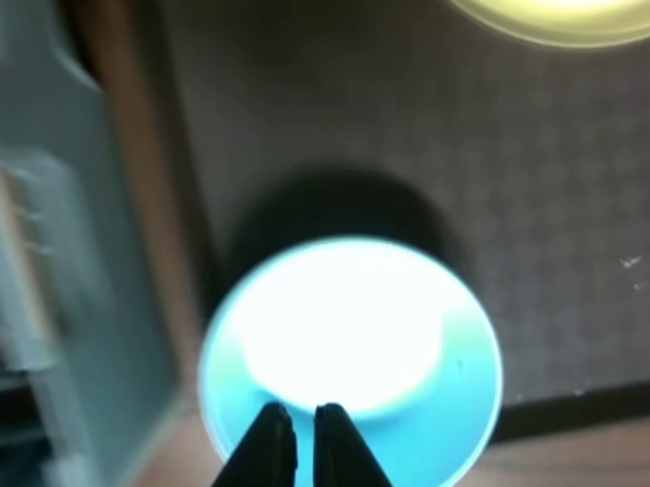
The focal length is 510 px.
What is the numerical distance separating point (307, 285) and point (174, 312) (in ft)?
0.216

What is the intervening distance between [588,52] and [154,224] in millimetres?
211

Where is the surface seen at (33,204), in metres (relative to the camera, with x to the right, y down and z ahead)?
(-0.098, -0.013, 0.166)

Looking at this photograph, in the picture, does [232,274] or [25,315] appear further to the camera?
[232,274]

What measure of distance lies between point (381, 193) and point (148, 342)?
0.409 ft

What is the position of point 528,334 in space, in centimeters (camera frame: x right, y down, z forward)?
(9.8, 4.4, 25.1)

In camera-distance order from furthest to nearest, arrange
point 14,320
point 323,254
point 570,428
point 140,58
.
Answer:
point 570,428 → point 140,58 → point 323,254 → point 14,320

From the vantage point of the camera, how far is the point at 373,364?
245mm

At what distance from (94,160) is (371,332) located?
0.473 ft

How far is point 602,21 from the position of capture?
0.739ft

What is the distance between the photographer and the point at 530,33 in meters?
0.231

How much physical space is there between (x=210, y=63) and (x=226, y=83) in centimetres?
1.1

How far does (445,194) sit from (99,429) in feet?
0.569

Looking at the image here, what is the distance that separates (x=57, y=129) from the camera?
0.590 feet

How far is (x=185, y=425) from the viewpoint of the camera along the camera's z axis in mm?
253

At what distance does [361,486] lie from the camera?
0.063 meters

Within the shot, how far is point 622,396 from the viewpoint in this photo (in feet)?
0.844

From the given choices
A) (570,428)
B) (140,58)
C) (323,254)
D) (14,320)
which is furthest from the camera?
(570,428)

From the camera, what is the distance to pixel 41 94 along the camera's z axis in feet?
0.572

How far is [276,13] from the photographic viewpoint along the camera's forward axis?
224 mm

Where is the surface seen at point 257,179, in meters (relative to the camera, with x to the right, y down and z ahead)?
(-0.031, -0.030, 0.234)

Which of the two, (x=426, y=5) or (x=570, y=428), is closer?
(x=426, y=5)

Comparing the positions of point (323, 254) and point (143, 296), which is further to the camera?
point (143, 296)
